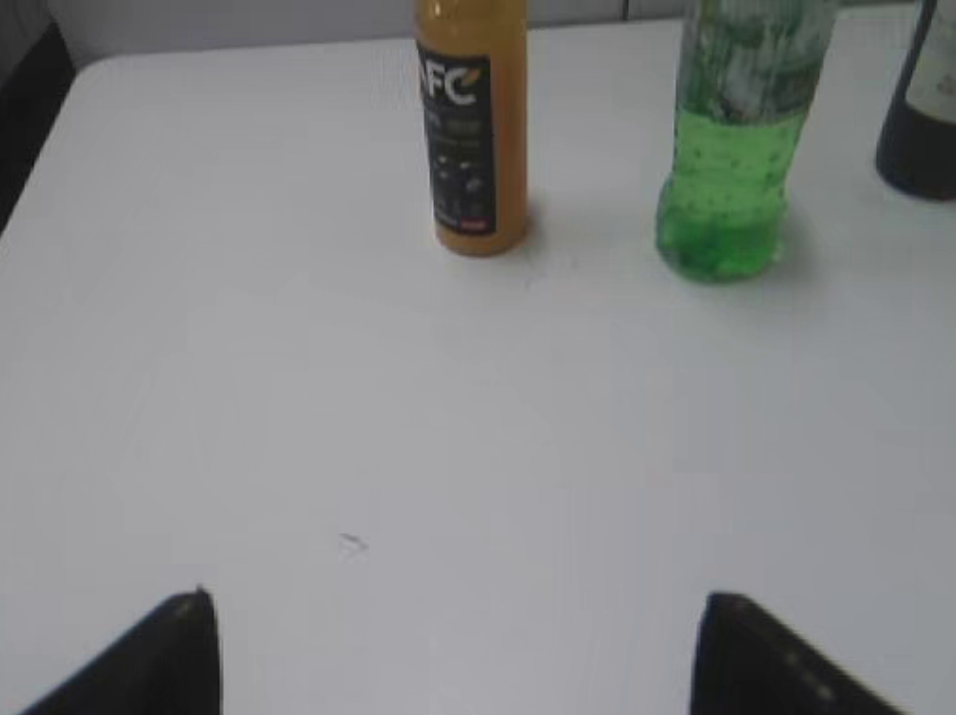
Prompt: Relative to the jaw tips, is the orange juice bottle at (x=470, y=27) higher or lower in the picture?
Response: In the picture, the orange juice bottle at (x=470, y=27) appears higher than the jaw tips.

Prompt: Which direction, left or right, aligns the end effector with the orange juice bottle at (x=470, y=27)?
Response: Right for the orange juice bottle.

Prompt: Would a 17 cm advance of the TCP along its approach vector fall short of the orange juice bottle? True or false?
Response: true

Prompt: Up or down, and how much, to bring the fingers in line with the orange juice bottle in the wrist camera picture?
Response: Jog 8.9 cm up.

